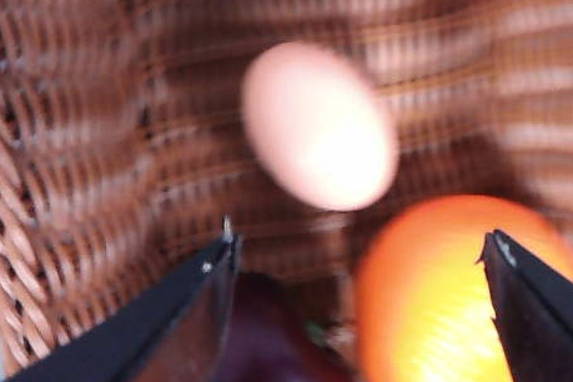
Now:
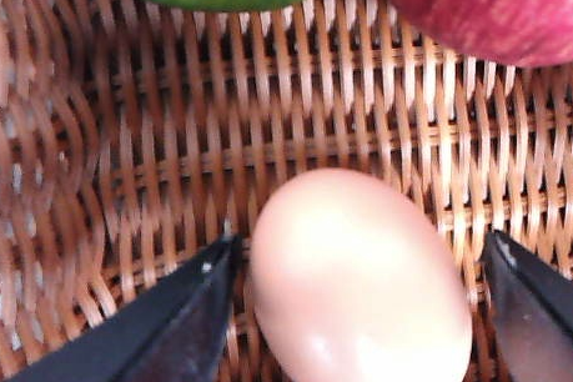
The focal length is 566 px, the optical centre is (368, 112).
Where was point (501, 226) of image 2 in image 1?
[423, 99]
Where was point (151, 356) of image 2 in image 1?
on the gripper
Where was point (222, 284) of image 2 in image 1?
on the gripper
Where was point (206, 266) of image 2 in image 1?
on the gripper
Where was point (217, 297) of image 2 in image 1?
on the gripper
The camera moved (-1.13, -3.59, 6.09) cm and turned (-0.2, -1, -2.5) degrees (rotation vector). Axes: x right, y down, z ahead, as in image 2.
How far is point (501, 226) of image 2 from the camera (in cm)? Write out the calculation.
Same point in image 1: (423, 99)
Lens distortion: small
Without the rotation = (423, 99) rotated by (0.2, 1, 2.5) degrees = (434, 100)
Disparity in y = 100 − 226 = -126 px
Pixels from centre = 100 − 112 = -12 px
Depth = (focal length × move down − pixels from centre × move ahead) / disparity = (566 × (-3.59) − (-12) × 6.09) / (-126) = (-2031.94 − (-73.08)) / (-126) = -1958.86 / (-126) = 15.5 cm
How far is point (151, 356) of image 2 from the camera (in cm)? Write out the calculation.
Same point in image 1: it moves with the camera, so can't triangulate
Depth by eye ≈ 8.2 cm
